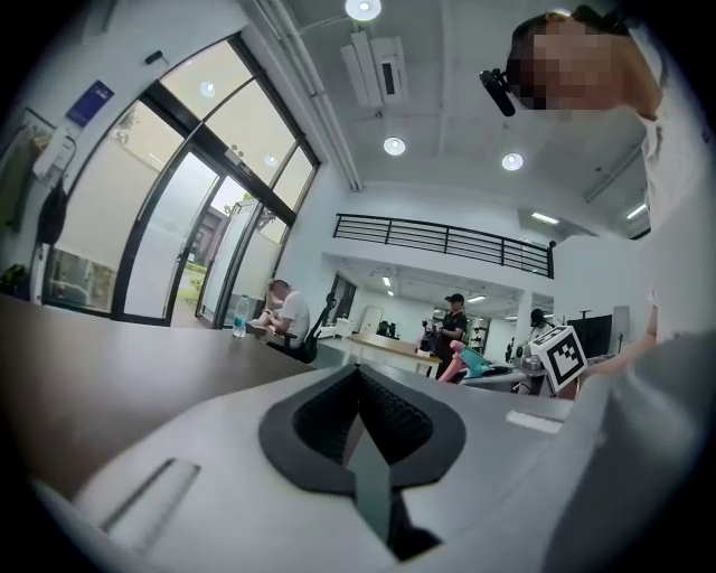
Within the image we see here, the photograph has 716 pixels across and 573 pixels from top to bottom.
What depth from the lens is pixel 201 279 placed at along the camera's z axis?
225.3 centimetres

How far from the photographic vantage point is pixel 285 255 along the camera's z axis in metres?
3.348

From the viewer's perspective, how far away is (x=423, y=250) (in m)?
3.933

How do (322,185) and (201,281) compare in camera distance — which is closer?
(201,281)

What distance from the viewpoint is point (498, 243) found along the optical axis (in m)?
3.487

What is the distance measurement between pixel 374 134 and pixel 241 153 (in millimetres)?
3377

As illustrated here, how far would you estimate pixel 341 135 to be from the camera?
310.7 cm

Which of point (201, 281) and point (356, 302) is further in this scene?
point (356, 302)

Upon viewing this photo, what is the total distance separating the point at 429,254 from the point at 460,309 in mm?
2109

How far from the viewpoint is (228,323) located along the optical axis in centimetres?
247.2

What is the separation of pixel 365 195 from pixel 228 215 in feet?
12.065

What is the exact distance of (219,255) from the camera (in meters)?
2.450

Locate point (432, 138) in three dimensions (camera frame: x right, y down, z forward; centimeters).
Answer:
(181.9, -372.5, 332.7)

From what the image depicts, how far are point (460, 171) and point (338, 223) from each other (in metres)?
3.767

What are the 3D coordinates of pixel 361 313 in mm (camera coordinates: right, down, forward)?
(58, 1283, 7382)

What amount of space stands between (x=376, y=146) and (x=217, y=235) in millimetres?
4395

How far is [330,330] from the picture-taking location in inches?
238.01

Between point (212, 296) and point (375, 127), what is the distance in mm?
5178

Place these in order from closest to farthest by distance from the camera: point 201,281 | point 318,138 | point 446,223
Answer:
point 201,281, point 318,138, point 446,223

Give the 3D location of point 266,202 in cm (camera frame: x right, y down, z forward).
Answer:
(-167.6, -148.4, 264.3)

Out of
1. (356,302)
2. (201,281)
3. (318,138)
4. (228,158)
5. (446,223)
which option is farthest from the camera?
(356,302)

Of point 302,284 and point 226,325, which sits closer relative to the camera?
point 226,325

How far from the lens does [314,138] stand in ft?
9.941
